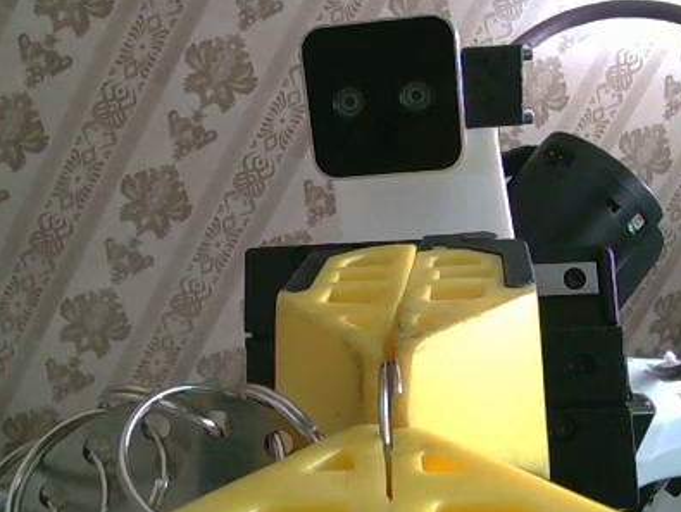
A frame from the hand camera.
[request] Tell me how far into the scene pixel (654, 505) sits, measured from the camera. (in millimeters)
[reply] 460 millimeters
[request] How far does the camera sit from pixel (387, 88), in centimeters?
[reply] 18.1 centimeters
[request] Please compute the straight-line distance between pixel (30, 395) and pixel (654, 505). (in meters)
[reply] 0.564 meters
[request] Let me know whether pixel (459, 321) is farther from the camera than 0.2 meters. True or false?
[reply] false
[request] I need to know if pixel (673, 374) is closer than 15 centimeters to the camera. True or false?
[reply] false
